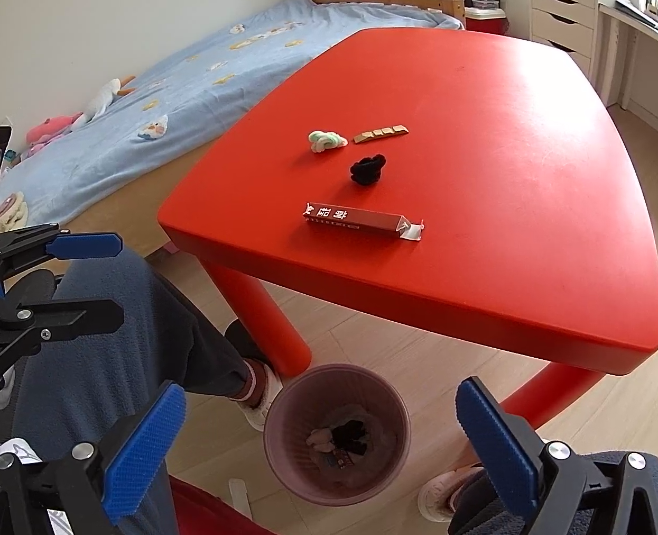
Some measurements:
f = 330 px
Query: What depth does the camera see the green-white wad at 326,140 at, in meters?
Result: About 0.32 m.
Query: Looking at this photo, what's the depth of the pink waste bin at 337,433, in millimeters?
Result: About 572 mm.
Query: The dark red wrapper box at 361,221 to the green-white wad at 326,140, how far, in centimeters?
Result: About 13 cm.
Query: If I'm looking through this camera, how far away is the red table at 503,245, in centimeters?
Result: About 22 cm.
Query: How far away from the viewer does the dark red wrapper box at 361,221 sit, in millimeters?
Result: About 240 mm.
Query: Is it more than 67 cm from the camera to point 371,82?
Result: No.
